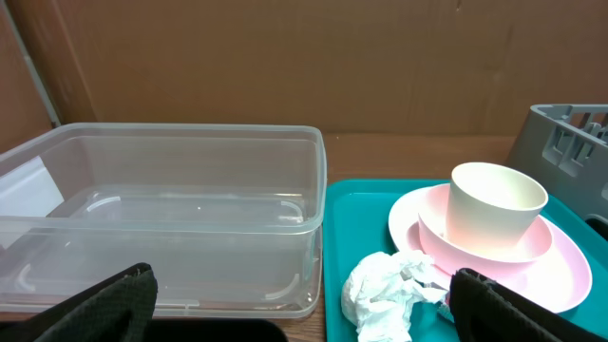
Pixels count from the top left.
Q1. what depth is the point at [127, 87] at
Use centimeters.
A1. 58.8 cm or so.

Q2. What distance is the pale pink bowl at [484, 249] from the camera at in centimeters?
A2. The depth is 26.9 cm.

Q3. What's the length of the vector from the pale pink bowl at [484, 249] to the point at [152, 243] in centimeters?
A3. It comes to 28.2 cm.

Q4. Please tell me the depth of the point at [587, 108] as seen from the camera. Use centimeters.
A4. I'd estimate 44.9 cm.

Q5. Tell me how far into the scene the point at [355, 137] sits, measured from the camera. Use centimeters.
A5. I'd estimate 58.8 cm.

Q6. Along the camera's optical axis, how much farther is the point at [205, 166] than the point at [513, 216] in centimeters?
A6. Around 15.3 cm deeper.

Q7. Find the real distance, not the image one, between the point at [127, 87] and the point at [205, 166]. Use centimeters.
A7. Roughly 32.5 cm.

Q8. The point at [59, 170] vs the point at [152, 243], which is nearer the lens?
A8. The point at [152, 243] is closer to the camera.

